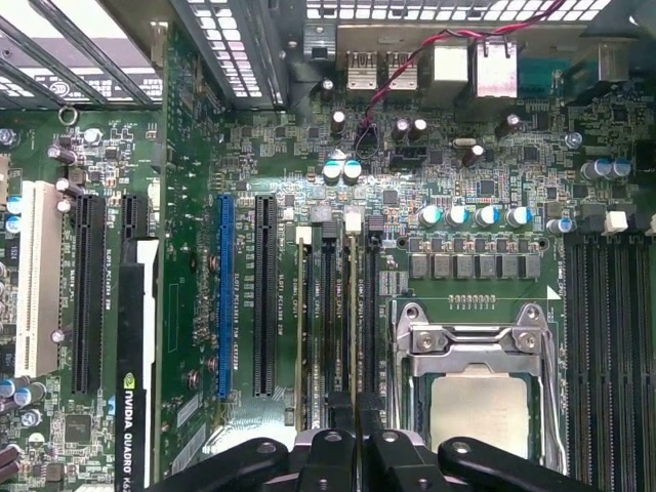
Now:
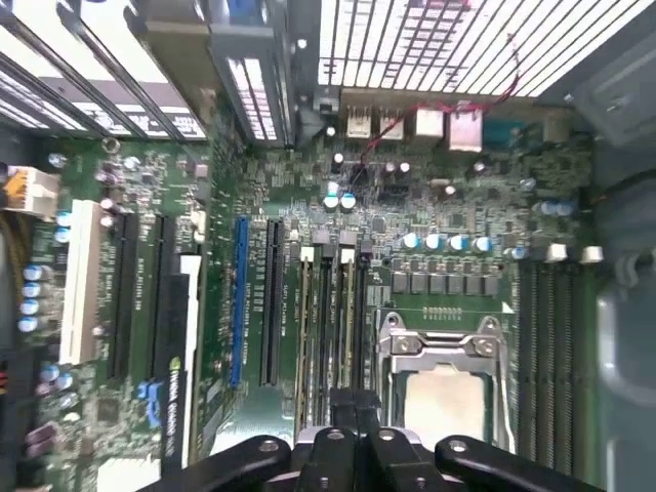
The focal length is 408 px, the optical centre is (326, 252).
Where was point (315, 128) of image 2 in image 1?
[311, 85]
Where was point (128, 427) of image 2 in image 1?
[102, 449]
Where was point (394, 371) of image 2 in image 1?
[415, 374]
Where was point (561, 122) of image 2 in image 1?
[618, 56]
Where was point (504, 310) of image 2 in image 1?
[549, 295]
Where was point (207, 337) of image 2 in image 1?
[171, 345]
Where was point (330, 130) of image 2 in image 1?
[327, 83]
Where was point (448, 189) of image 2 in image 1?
[475, 148]
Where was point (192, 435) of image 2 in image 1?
[153, 472]
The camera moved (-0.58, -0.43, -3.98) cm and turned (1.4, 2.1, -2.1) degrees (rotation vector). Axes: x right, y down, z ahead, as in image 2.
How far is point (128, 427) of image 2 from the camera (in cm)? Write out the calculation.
Same point in image 1: (102, 449)
Lens distortion: small
Corrected for the turn = (102, 449) rotated by (-1.4, -2.1, 2.1) degrees = (72, 457)
Shift in x = 72 - 128 = -56 px
Pixels from centre = 72 - 326 = -254 px
Depth = (focal length · move right - pixels from centre · move ahead) / shift = (408 · (-0.58) - (-254) · (-3.98)) / (-56) = (-236.64 - 1010.92) / (-56) = -1247.56 / (-56) = 22.3 cm
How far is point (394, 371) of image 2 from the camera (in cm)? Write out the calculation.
Same point in image 1: (415, 374)
Lens distortion: small
Corrected for the turn = (415, 374) rotated by (-1.4, -2.1, 2.1) degrees = (395, 387)
Shift in y = 387 - 371 = 16 px
Pixels from centre = 387 - 252 = 135 px
Depth = (focal length · move down - pixels from centre · move ahead) / shift = (408 · (-0.43) - 135 · (-3.98)) / 16 = (-175.44 - (-537.3)) / 16 = 361.86 / 16 = 22.6 cm
